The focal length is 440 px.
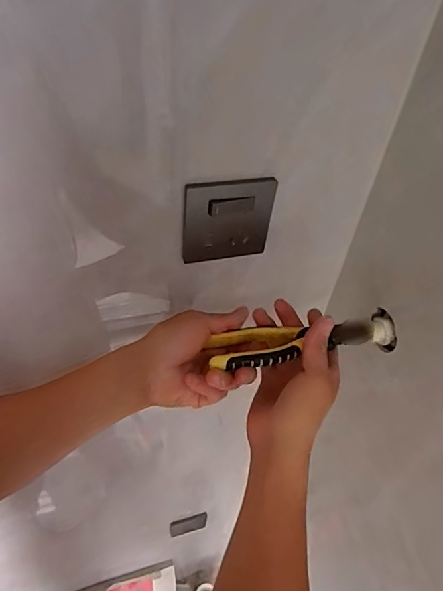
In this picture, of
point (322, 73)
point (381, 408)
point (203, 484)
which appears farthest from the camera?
point (203, 484)

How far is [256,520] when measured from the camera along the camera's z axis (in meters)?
0.394

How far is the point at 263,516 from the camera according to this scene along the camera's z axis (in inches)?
15.45

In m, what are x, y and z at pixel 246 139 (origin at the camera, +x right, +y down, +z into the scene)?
(0.022, -0.135, 0.381)

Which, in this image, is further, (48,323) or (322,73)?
(48,323)

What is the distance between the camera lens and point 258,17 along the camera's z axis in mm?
307

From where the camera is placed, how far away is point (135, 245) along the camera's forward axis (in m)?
0.417

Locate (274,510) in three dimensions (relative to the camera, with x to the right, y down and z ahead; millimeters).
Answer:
(47, 190, 391)

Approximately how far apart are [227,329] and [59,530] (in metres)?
1.364

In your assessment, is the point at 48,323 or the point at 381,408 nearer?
the point at 48,323

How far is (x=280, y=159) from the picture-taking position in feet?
1.334

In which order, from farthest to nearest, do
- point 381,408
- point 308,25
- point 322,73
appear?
1. point 381,408
2. point 322,73
3. point 308,25

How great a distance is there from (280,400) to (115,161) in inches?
10.10

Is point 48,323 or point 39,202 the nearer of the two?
point 39,202

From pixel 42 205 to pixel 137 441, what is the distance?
147.6 centimetres

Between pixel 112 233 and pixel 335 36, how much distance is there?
0.795 feet

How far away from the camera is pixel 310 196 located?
44.4cm

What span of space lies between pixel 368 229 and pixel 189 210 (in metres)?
0.195

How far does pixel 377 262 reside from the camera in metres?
0.462

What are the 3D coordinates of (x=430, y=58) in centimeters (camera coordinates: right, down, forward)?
(16.4, -18.6, 34.7)

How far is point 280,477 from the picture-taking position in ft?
1.294

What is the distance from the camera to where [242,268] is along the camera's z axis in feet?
1.542

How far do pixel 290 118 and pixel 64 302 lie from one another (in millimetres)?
273
